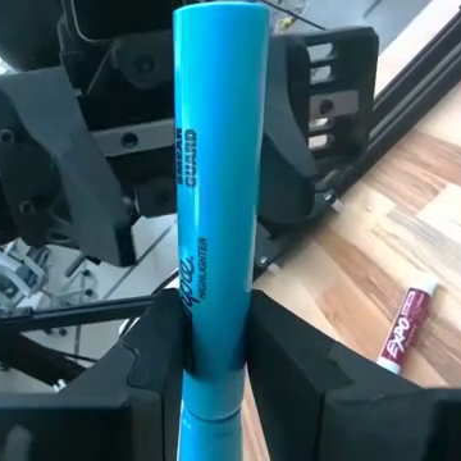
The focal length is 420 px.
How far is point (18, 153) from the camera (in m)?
0.133
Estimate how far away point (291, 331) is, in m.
0.080
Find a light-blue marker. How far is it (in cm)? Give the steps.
Pixel: (213, 167)
Edges: (178, 231), (255, 231)
Apparent size = 255 - 178 = 77 px
True size: about 1.5 cm
Depth = focal length * true size / apparent size = 420 * 1.5 / 77 = 8.2 cm
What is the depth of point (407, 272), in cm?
36.8
